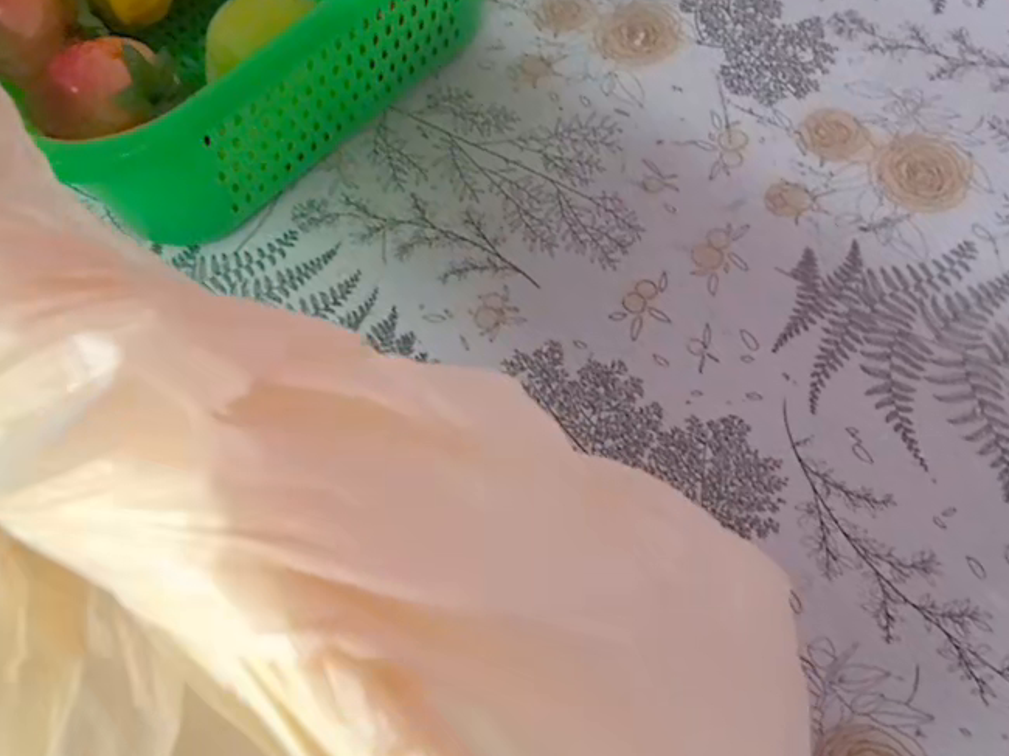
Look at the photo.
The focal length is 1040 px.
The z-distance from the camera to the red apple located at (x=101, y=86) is forty-five centimetres.
